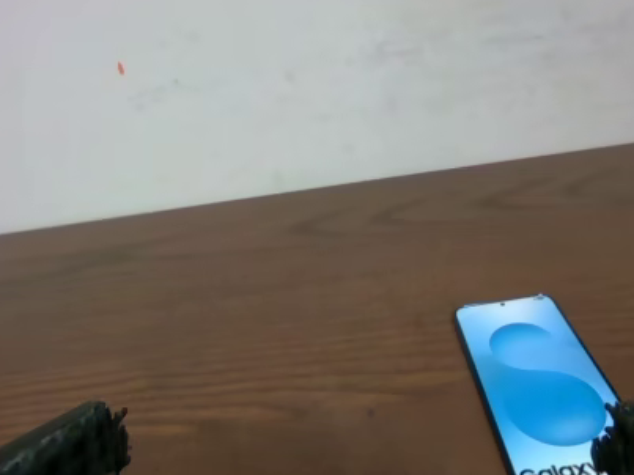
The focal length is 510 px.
- How far away along the pointing direction is the phone from the gripper fingertips?
Options: 12.0 cm | 17.1 cm
- 17.1 cm
- What left-right shift would put the TCP in line with the phone?
Options: left: 11.4 cm | right: 11.4 cm
- right: 11.4 cm
